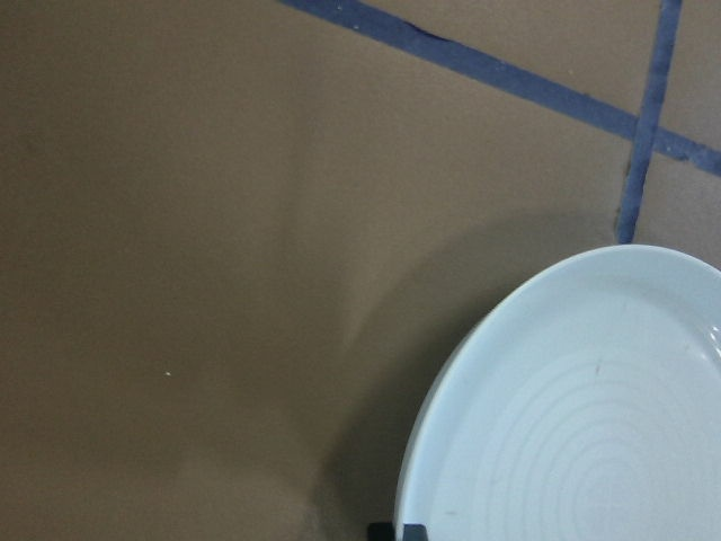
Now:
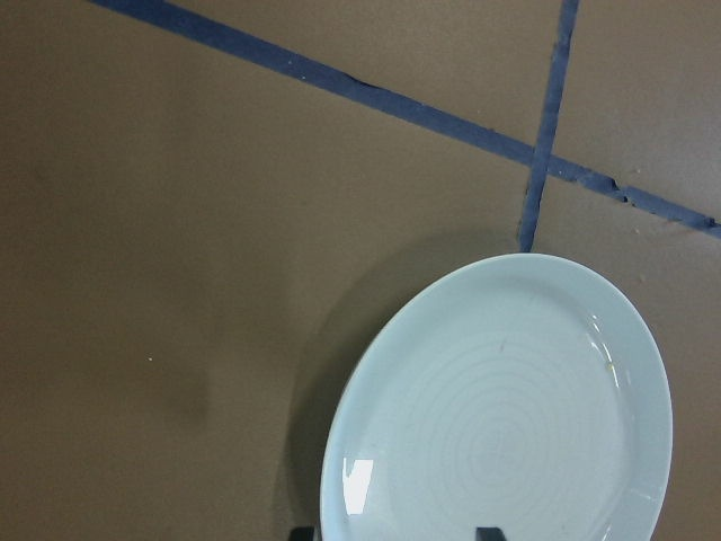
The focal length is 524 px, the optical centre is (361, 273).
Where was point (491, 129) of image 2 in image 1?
[586, 93]
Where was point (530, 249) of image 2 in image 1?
[631, 242]
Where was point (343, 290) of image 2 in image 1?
[400, 290]
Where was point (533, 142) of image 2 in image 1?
[636, 111]
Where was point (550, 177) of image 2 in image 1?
[656, 154]
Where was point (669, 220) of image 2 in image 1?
out of view
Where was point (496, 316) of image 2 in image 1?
[588, 325]
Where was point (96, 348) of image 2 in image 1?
[100, 359]
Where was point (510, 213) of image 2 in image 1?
[607, 198]
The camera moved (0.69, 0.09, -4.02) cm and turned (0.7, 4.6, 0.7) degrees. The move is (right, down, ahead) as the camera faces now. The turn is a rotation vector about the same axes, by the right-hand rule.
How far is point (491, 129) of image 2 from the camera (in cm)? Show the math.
Same point in image 1: (586, 93)
Lens distortion: small
Corrected for the turn = (586, 93) rotated by (-0.7, -4.6, -0.7) degrees = (535, 103)
Shift in x = 535 − 491 = 44 px
Pixels from centre = 535 − 361 = 174 px
Depth = (focal length × move right − pixels from centre × move ahead) ÷ shift = (524 × 0.69 − 174 × (-4.02)) ÷ 44 = (361.56 − (-699.48)) ÷ 44 = 1061.04 ÷ 44 = 24.1 cm
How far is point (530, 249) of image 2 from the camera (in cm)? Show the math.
Same point in image 1: (631, 242)
Lens distortion: small
Corrected for the turn = (631, 242) rotated by (-0.7, -4.6, -0.7) degrees = (579, 247)
Shift in x = 579 − 530 = 49 px
Pixels from centre = 579 − 361 = 218 px
Depth = (focal length × move right − pixels from centre × move ahead) ÷ shift = (524 × 0.69 − 218 × (-4.02)) ÷ 49 = (361.56 − (-876.36)) ÷ 49 = 1237.92 ÷ 49 = 25.3 cm
